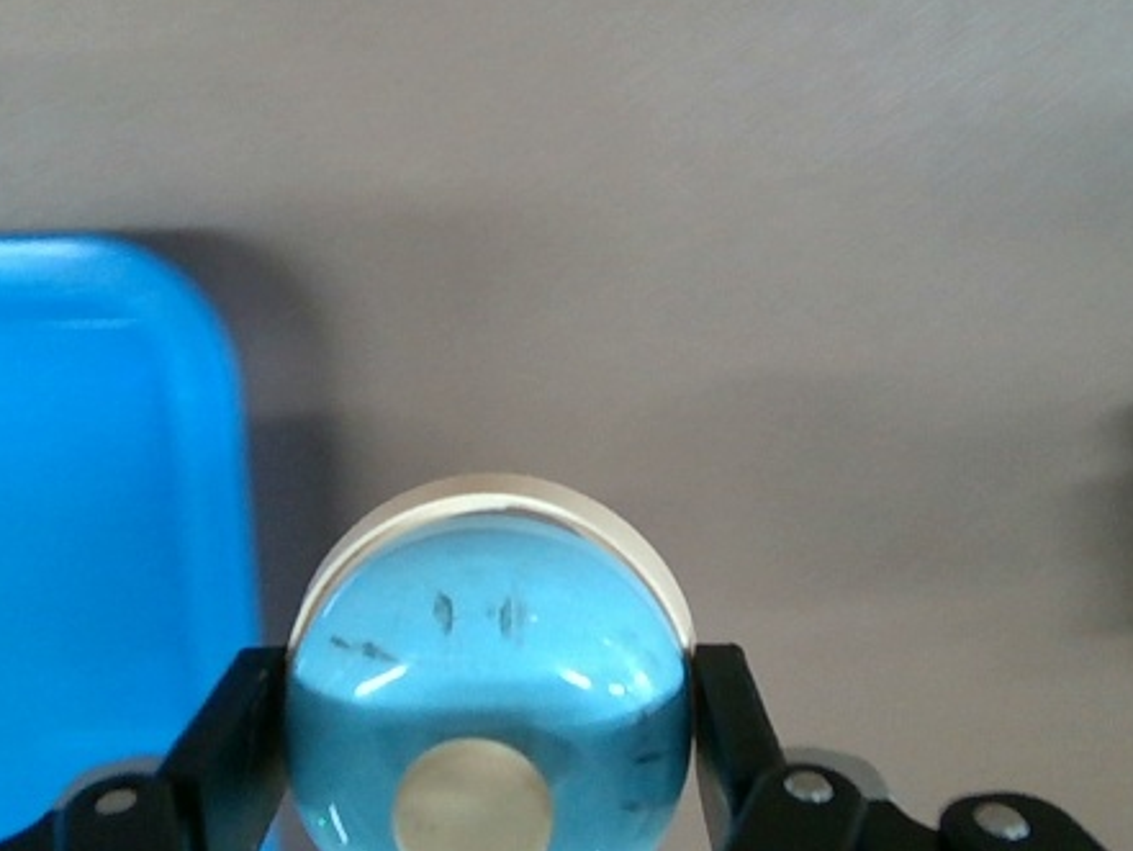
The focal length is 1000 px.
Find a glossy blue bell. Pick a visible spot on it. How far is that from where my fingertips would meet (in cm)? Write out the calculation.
Where the fingertips would meet: pixel (487, 685), depth ≈ 16.4 cm
Glossy blue bell: pixel (486, 757), depth ≈ 12.1 cm
Forward = object depth − fingertip depth = 12.1 − 16.4 = -4.3 cm
Right of the fingertips ≈ 0.3 cm
Down from the fingertips ≈ -0.7 cm
Total distance = √(forward² + right² + down²) = √((-4.3)² + 0.3² + (-0.7)²) = 4.4 cm
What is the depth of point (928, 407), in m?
0.261
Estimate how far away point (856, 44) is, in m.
0.246
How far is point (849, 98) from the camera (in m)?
0.248
